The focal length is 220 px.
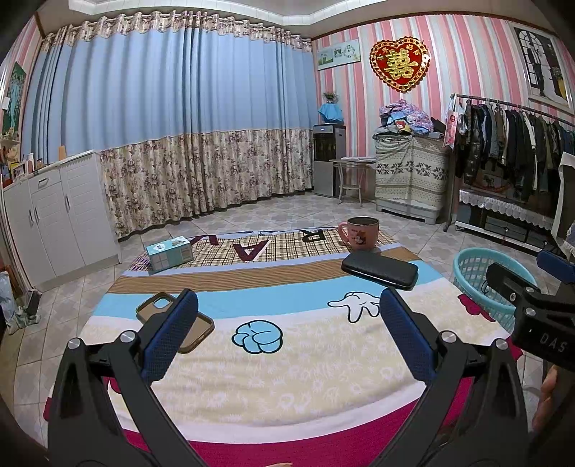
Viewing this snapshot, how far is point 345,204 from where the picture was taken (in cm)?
264.1

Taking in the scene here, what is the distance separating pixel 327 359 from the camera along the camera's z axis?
0.782ft

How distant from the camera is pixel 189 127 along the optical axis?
205.0 centimetres

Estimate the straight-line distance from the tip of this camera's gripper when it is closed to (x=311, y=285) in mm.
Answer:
280

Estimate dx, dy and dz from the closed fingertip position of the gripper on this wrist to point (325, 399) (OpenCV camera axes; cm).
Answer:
(4.2, 14.8, 5.3)

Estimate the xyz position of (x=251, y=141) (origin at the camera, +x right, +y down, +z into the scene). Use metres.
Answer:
(-0.448, -1.089, 2.612)

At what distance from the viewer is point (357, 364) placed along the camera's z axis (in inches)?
8.89

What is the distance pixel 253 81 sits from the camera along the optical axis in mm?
2354

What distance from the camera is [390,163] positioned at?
208.2cm

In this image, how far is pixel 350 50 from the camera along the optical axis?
2.283 m

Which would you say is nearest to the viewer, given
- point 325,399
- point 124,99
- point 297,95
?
point 325,399

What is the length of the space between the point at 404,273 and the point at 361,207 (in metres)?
2.281

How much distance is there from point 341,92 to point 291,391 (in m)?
3.389

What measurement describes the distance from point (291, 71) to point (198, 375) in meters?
3.443

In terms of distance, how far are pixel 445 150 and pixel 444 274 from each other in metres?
1.260

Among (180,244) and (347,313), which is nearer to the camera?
(347,313)

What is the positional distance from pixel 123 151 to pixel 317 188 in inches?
101.73

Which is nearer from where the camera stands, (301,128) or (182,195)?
(182,195)

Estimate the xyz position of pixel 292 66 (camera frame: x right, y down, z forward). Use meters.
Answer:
(0.075, -2.354, 2.612)

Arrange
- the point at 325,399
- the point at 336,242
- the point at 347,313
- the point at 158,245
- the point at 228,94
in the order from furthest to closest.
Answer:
the point at 228,94 > the point at 336,242 > the point at 158,245 > the point at 347,313 > the point at 325,399

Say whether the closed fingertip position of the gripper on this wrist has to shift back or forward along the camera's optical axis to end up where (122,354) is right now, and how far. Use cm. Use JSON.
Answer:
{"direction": "back", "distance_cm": 8.1}

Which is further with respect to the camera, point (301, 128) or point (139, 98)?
point (301, 128)

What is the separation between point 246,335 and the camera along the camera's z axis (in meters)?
0.284

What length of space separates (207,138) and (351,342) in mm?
2500

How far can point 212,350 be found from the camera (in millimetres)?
255

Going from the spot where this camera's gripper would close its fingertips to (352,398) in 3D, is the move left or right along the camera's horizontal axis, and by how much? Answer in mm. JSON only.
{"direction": "right", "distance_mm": 71}

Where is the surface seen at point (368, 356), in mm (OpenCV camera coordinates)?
(103, 162, 233)
